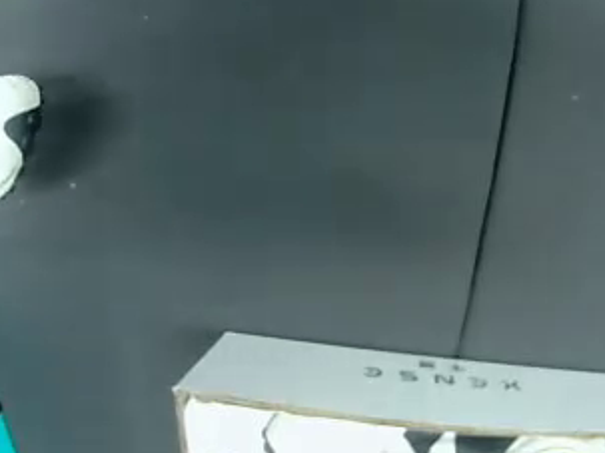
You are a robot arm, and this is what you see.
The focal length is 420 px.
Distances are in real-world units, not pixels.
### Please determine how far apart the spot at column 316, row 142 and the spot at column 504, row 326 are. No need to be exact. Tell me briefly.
0.21 meters

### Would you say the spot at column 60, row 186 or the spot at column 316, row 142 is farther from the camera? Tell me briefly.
The spot at column 60, row 186 lies farther out.

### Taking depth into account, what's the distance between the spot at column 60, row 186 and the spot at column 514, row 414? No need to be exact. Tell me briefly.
I get 0.45 meters.

